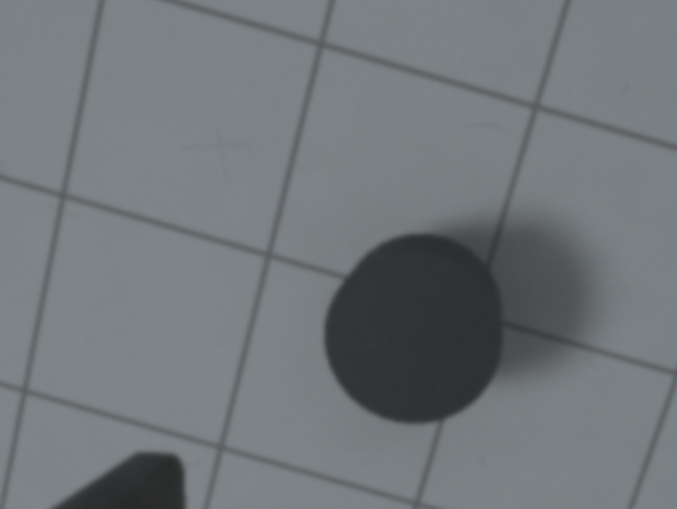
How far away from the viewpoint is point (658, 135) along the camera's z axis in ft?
0.669

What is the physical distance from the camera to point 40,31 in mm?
222

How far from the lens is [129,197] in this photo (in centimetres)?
22.5

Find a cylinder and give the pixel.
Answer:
(415, 329)

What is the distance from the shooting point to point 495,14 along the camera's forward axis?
205 millimetres

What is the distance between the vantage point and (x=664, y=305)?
0.689 feet
